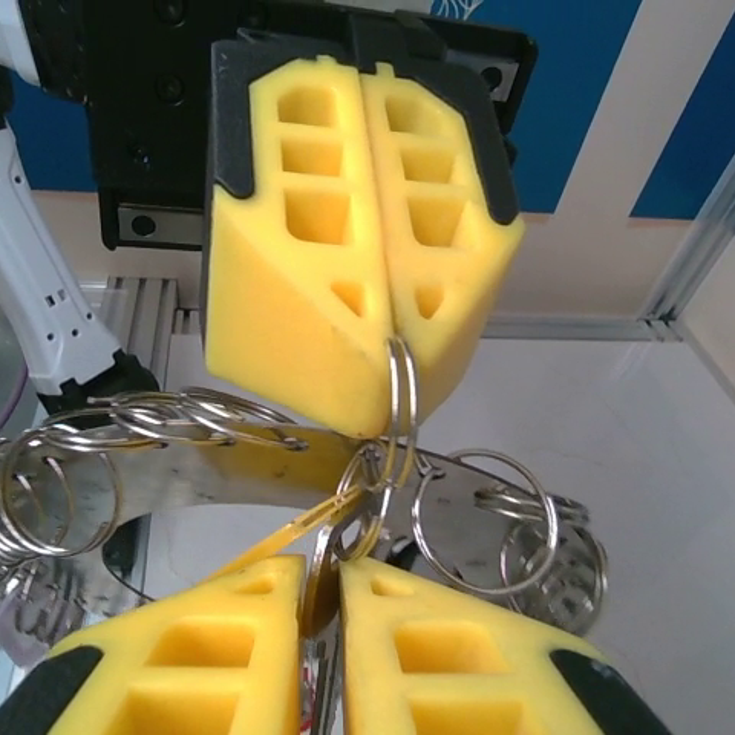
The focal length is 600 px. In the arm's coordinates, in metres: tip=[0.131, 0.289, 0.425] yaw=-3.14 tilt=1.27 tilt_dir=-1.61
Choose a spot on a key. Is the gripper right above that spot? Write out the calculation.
Key: at (322, 613)
Going straight down, the gripper lands at: (324, 582)
Gap right in the picture ≈ -0.001 m
Gap up in the picture ≈ -0.006 m
Picture right, in the arm's axes = (cos(yaw), sin(yaw)) = (cos(-3.14), sin(-3.14)) = (-1.000, -0.002)
Picture up, in the arm's axes = (-sin(yaw), cos(yaw)) = (0.002, -1.000)
Move = gap right · picture right + gap up · picture up = -0.001 · (-1.000, -0.002) + (-0.006) · (0.002, -1.000) = (0.001, 0.006) m
Goal = tip + move = (0.131, 0.289) + (0.001, 0.006) = (0.132, 0.295) m
Length of the move = √(0.001² + 0.006²) = 0.006 m
Lined up (within 0.02 m)? 0.006 < 0.02, so yes
